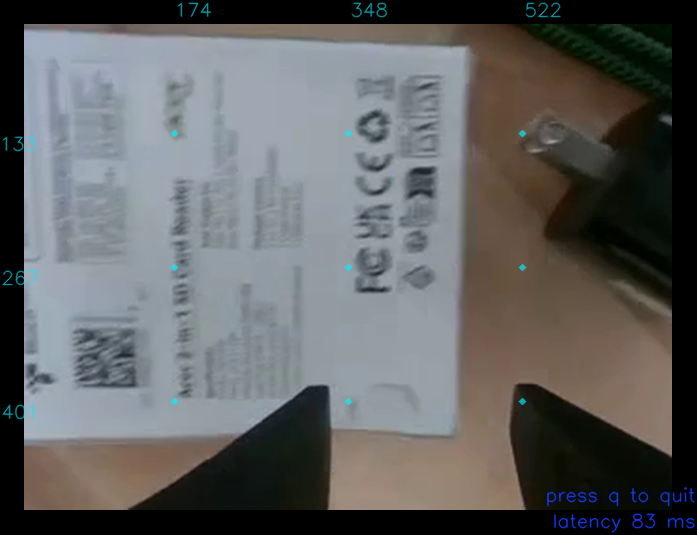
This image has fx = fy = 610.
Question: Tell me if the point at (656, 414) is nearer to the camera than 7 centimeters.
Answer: No.

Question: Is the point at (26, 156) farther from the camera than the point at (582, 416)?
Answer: Yes.

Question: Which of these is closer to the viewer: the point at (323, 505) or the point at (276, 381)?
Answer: The point at (323, 505).

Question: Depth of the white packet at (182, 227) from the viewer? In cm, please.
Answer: ~12.7 centimeters.

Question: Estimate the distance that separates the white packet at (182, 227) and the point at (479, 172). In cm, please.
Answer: ~6.9 centimeters.

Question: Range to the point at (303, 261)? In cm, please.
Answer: ~12.9 centimeters.

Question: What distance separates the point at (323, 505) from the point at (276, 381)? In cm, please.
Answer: ~4.4 centimeters.

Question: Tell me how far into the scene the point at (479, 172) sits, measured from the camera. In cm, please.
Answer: ~14.5 centimeters.

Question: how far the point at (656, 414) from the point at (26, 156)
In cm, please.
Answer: ~15.3 centimeters.

